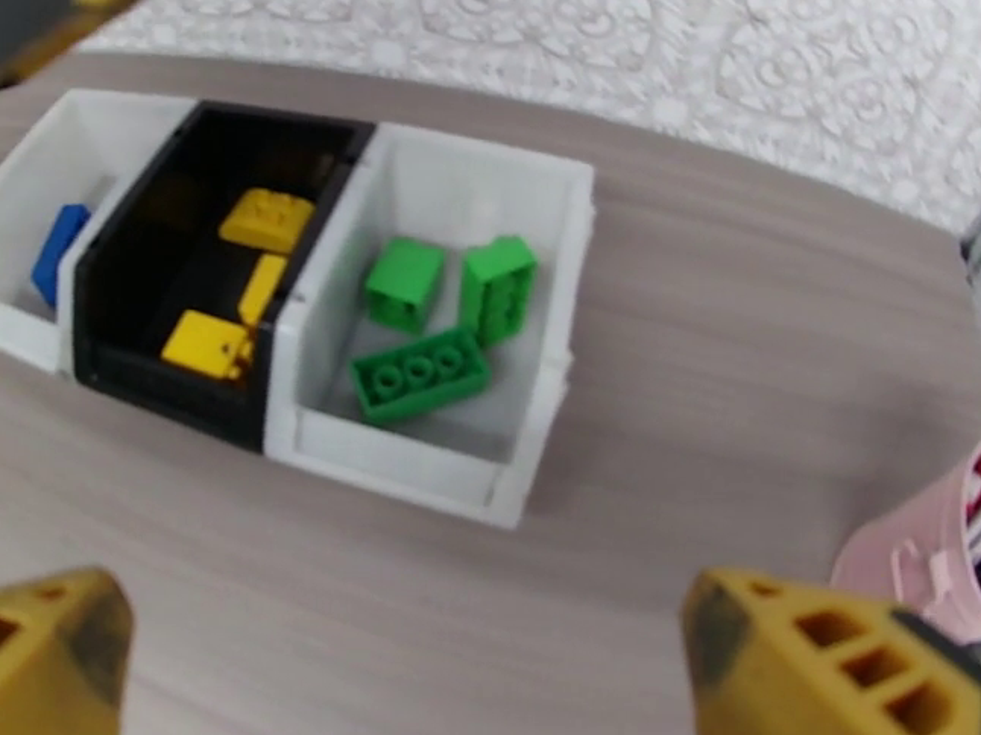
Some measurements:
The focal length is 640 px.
**Question:** If the camera image were accidentally flipped horizontally once, which side of the gripper would the blue lego brick at pixel (58,234) be on, left or right?
**Answer:** right

**Question:** If the arm picks up objects in order from the right of the image to the left, which does it grab first, the green lego at pixel (404,381) or the blue lego brick at pixel (58,234)?
**Answer:** the green lego

**Question:** Because of the yellow lego at pixel (269,219), which side of the frame is the risky lane, left or right?
**Answer:** left

